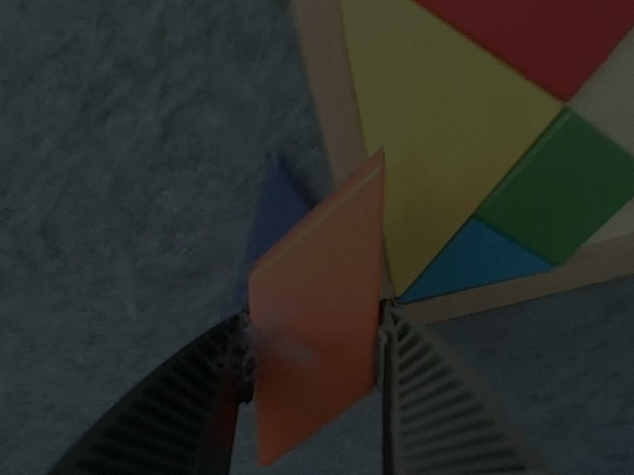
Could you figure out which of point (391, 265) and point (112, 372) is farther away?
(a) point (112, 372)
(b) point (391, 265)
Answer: (a) point (112, 372)
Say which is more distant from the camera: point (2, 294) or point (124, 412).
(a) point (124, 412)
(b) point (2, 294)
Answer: (b) point (2, 294)
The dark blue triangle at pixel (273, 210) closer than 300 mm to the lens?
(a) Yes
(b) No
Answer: (a) Yes
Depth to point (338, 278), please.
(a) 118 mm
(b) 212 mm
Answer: (a) 118 mm
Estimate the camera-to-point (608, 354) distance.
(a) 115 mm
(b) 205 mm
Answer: (b) 205 mm
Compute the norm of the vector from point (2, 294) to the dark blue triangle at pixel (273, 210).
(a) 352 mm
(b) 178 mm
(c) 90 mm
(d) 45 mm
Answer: (c) 90 mm
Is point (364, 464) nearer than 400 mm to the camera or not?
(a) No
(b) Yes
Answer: (b) Yes
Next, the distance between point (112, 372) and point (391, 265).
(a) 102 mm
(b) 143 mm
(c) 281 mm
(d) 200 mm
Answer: (a) 102 mm
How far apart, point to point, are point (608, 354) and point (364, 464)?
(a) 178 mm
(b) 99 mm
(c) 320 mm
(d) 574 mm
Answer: (b) 99 mm
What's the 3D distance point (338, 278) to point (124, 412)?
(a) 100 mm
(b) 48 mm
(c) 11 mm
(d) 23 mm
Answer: (b) 48 mm
